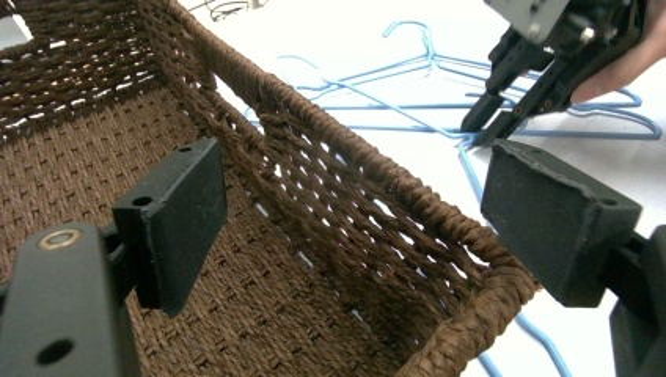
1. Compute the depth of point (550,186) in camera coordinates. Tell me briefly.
The depth of point (550,186) is 7.6 centimetres.
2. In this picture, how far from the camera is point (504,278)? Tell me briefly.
Point (504,278) appears at a camera distance of 9.2 centimetres.
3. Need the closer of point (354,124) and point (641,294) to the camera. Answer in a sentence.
Point (354,124) and point (641,294) differ in depth, and the closer of them is point (641,294).
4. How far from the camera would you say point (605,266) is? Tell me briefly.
The z-distance from the camera to point (605,266) is 6.9 centimetres.
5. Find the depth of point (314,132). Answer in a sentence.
The distance from the camera to point (314,132) comes out to 15.9 centimetres.
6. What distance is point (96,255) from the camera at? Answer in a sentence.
From the viewpoint of this photo, point (96,255) is 6.1 centimetres away.
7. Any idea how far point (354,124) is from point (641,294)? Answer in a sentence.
The actual distance between point (354,124) and point (641,294) is close to 27.9 centimetres.
